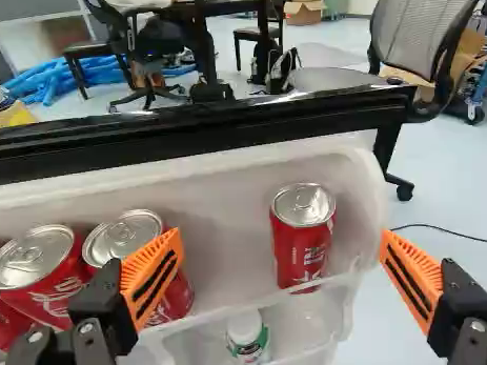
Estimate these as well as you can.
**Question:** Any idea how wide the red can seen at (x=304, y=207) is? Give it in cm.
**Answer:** It measures about 4.7 cm.

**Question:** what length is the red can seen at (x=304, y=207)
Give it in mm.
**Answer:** around 92 mm

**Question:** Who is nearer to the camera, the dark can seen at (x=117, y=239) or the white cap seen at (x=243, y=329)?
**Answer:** The nearer one is the dark can.

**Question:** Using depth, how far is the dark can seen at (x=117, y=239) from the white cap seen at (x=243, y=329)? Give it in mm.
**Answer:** approx 187 mm

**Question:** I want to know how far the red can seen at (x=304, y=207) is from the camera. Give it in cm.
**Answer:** Its depth is about 20.7 cm.

